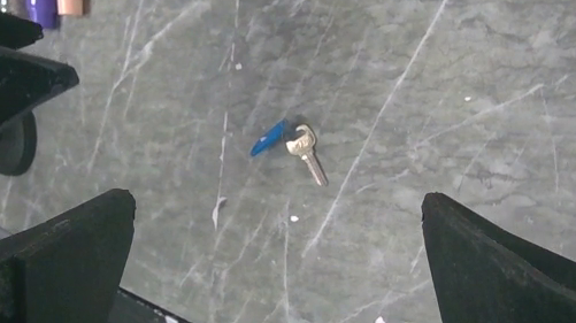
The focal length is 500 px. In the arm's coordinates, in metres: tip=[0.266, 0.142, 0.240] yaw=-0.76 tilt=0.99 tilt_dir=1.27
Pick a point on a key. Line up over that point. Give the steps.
Key: pixel (300, 147)
Spot straight below the gripper: (475, 157)
Gap right in the picture ≈ -0.138 m
Gap up in the picture ≈ 0.003 m
Picture right, in the arm's axes = (cos(yaw), sin(yaw)) = (cos(-0.76), sin(-0.76)) = (0.725, -0.689)
Picture up, in the arm's axes = (-sin(yaw), cos(yaw)) = (0.689, 0.725)
Move = gap right · picture right + gap up · picture up = -0.138 · (0.725, -0.689) + 0.003 · (0.689, 0.725) = (-0.098, 0.097) m
Goal = tip + move = (0.266, 0.142) + (-0.098, 0.097) = (0.168, 0.239) m
Length of the move = √((-0.098)² + 0.097²) = 0.138 m
Lined up before the move (within 0.02 m)? 0.138 ≥ 0.02, so no
